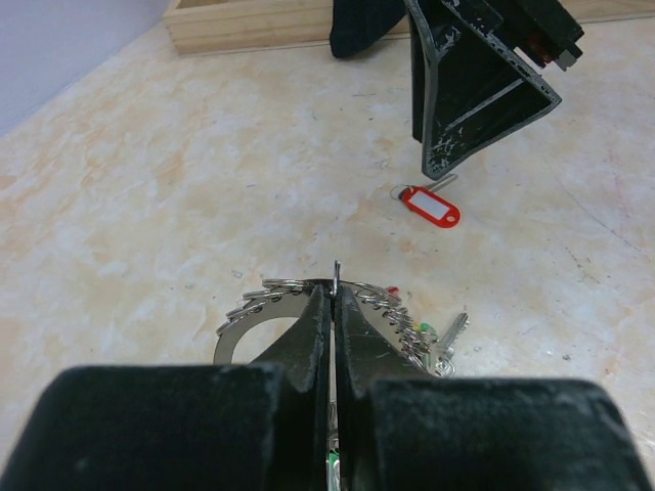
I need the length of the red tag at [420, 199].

About 4.9 cm

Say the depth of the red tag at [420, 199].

About 31.8 cm

